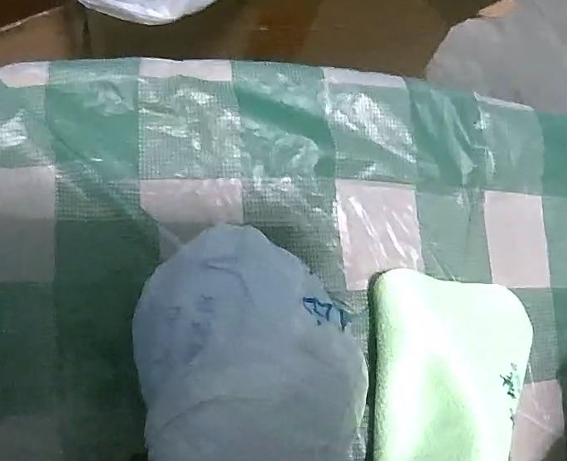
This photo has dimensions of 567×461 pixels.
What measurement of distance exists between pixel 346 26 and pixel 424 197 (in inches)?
11.62

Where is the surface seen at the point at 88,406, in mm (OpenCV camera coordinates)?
(-49, 43, 116)

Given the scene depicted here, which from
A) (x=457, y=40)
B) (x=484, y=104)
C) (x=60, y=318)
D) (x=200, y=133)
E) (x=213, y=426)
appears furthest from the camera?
(x=457, y=40)

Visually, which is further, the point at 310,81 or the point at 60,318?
the point at 310,81

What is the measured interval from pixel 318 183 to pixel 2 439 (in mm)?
116

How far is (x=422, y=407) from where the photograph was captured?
0.13m

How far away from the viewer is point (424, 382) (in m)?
0.13

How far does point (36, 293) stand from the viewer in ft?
0.40

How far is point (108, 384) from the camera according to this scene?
120 mm

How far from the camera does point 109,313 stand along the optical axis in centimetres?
12.7

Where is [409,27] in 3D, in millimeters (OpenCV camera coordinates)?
(116, -190, 433)

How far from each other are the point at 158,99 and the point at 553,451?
7.15 inches

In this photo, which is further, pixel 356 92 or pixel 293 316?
pixel 356 92

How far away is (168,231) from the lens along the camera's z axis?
0.461 feet

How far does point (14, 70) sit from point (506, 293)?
181 millimetres

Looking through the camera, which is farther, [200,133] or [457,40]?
[457,40]

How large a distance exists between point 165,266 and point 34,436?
0.182ft

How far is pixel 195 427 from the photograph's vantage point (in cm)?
9.1

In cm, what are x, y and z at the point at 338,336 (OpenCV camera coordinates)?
(1.2, 2.3, 11.1)

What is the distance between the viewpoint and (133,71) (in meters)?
0.15

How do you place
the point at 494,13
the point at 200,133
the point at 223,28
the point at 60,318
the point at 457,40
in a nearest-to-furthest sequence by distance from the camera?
1. the point at 60,318
2. the point at 200,133
3. the point at 223,28
4. the point at 494,13
5. the point at 457,40

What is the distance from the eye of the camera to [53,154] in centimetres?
13.6

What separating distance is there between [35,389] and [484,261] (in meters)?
0.15
